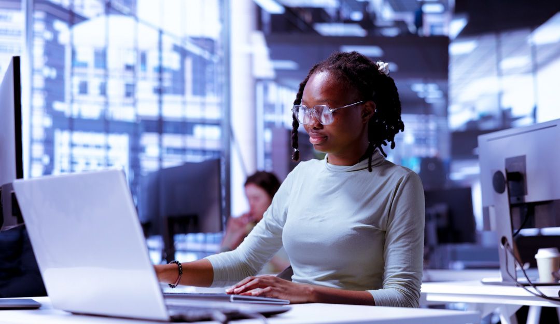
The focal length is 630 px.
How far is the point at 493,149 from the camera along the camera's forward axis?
2.33 m

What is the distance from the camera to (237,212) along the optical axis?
6113 mm

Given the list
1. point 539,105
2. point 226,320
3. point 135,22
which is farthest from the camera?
point 539,105

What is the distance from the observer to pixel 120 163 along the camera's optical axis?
15.0 ft

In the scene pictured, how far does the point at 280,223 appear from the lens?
1767mm

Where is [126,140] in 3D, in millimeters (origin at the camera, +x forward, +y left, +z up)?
(4648, 1134, 155)

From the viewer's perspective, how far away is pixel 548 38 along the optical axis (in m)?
6.29

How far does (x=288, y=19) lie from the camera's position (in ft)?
21.6

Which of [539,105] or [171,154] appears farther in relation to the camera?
[539,105]

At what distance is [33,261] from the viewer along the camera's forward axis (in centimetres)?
192

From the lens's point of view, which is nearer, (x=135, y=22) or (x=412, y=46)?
(x=135, y=22)

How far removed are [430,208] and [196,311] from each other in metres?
3.20

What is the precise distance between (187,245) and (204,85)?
144cm

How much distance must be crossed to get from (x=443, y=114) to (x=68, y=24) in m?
4.32

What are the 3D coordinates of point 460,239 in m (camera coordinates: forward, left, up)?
(3.92, -1.12, -0.48)

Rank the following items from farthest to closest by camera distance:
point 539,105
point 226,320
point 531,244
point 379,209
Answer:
point 539,105 → point 531,244 → point 379,209 → point 226,320

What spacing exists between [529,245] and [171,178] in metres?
2.15

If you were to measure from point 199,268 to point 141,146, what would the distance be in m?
3.40

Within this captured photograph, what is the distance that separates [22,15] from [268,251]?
2859 mm

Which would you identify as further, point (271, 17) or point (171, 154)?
point (271, 17)

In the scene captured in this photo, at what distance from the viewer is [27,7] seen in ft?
12.8

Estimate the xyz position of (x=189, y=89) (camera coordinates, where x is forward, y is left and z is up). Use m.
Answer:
(5.45, 0.78, 0.63)

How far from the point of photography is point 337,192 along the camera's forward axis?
5.39 feet
